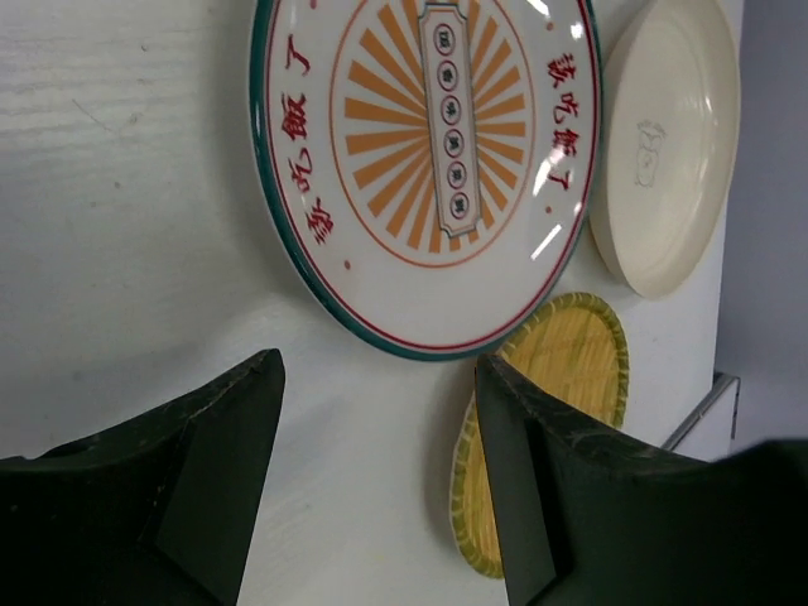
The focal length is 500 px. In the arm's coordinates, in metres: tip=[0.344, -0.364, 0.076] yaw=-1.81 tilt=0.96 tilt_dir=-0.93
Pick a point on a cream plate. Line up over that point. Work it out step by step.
Cream plate: at (669, 139)
Going straight down, the gripper lands at: (285, 330)
Error right in the image ≈ 0.307 m
Error up in the image ≈ 0.095 m
Image right, in the arm's axes = (cos(yaw), sin(yaw)) = (cos(-1.81), sin(-1.81)) = (-0.237, -0.972)
Image up, in the arm's axes = (-sin(yaw), cos(yaw)) = (0.972, -0.237)
Move = error right × image right + error up × image up = 0.307 × (-0.237, -0.972) + 0.095 × (0.972, -0.237) = (0.020, -0.321) m
New position = tip + move = (0.344, -0.364) + (0.020, -0.321) = (0.364, -0.685) m
Distance to move = √(0.020² + (-0.321)²) = 0.322 m
Lined up before moving (within 0.02 m)? 0.322 ≥ 0.02, so no
